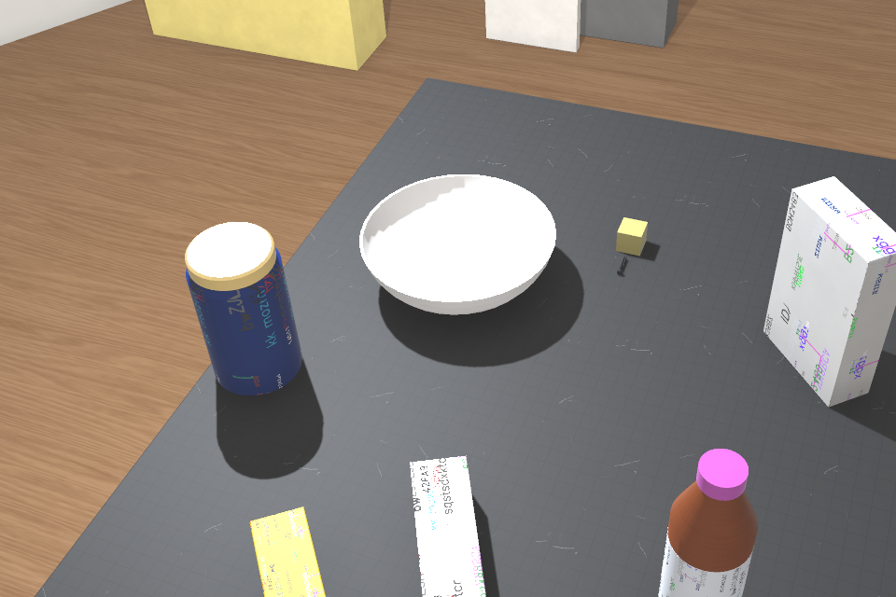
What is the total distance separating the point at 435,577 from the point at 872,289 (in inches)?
15.59

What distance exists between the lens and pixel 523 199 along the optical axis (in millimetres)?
1077

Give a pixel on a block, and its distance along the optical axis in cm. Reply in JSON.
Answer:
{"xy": [631, 236], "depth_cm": 106.4}

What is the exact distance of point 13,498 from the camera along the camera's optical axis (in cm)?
209.0

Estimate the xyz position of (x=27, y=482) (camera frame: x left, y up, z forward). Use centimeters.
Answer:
(81.5, -35.7, 211.6)

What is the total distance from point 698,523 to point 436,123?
69.6cm

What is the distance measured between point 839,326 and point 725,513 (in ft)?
0.882

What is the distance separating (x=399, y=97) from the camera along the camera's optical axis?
3023mm

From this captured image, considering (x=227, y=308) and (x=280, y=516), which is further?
(x=227, y=308)

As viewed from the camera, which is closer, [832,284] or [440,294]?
[832,284]

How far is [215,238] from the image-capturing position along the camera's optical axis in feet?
2.982

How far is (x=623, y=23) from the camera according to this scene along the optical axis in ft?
10.246

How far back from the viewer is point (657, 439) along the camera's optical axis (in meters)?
0.910

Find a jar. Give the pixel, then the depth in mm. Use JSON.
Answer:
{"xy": [244, 308], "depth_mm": 892}

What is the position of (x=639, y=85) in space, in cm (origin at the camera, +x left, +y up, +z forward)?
(-52.7, 58.6, 299.9)

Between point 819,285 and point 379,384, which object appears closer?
point 819,285

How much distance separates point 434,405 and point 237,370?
0.567 feet

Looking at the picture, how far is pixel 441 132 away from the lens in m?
1.248

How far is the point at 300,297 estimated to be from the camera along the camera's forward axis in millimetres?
1062
